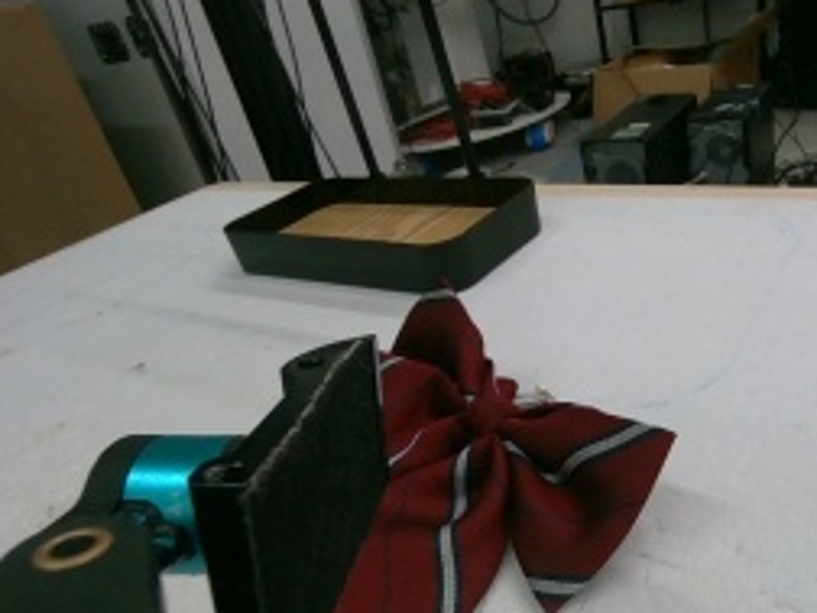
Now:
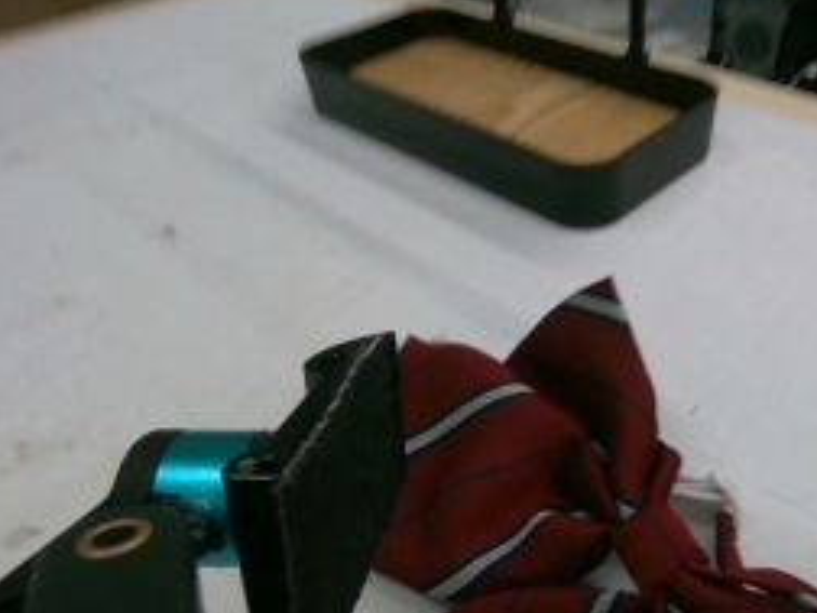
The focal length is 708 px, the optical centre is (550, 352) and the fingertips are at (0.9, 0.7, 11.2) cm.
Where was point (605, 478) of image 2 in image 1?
[456, 389]
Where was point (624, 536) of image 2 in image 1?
[470, 414]
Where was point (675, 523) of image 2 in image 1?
[500, 397]
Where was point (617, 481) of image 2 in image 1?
[463, 386]
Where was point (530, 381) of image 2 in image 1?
[405, 354]
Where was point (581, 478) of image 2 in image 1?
[443, 396]
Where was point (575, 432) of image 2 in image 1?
[435, 371]
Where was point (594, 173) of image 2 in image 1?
[448, 247]
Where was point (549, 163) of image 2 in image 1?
[415, 248]
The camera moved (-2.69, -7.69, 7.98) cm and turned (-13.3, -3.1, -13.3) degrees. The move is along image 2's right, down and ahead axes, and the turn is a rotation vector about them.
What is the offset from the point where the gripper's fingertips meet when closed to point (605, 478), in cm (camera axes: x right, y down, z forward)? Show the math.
Match in image 1: (456, 389)
Lens distortion: small
With the camera's turn undone = (456, 389) rotated by (13.3, 3.1, 13.3) degrees = (506, 206)
Parallax in y = 206 - 478 = -272 px
Pixels from centre = 206 - 352 = -146 px
Depth = (focal length × move down - pixels from centre × move ahead) / parallax = (708 × (-7.69) - (-146) × 7.98) / (-272) = (-5444.52 - (-1165.08)) / (-272) = -4279.44 / (-272) = 15.7 cm
Right of the camera = (x - centre x) × depth / focal length = (605 - 550) × 15.7 / 708 = 1.2 cm
Down from the camera = (y - centre y) × depth / focal length = (478 - 352) × 15.7 / 708 = 2.8 cm
Offset = (right, down, depth) - fingertips = (1.2, 2.8, 15.7) - (0.9, 0.7, 11.2) = (0.3, 2.1, 4.5) cm
Between the fingers? no
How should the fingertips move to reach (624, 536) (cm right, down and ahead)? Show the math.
Match in image 1: (470, 414)
Lens distortion: small
With the camera's turn undone = (470, 414) rotated by (13.3, 3.1, 13.3) degrees = (515, 234)
Parallax in y = 234 - 536 = -302 px
Pixels from centre = 234 - 352 = -118 px
Depth = (focal length × move down - pixels from centre × move ahead) / parallax = (708 × (-7.69) - (-118) × 7.98) / (-302) = (-5444.52 - (-941.64)) / (-302) = -4502.88 / (-302) = 14.9 cm
Right of the camera = (x - centre x) × depth / focal length = (624 - 550) × 14.9 / 708 = 1.6 cm
Down from the camera = (y - centre y) × depth / focal length = (536 - 352) × 14.9 / 708 = 3.9 cm
Offset = (right, down, depth) - fingertips = (1.6, 3.9, 14.9) - (0.9, 0.7, 11.2) = (0.7, 3.2, 3.7) cm
Between the fingers? no
